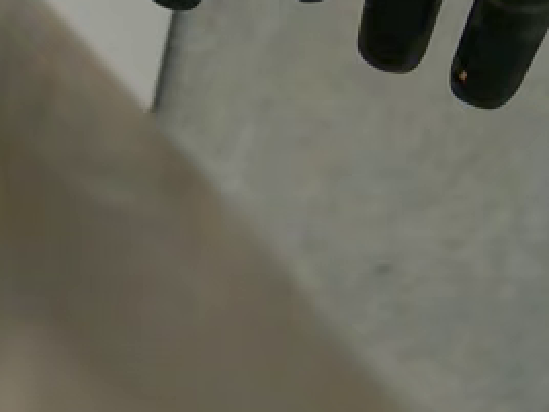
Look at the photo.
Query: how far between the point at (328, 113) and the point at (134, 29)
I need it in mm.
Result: 261 millimeters
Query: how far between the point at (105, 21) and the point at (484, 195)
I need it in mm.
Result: 447 millimeters
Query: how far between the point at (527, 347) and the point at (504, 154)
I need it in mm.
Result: 150 millimeters
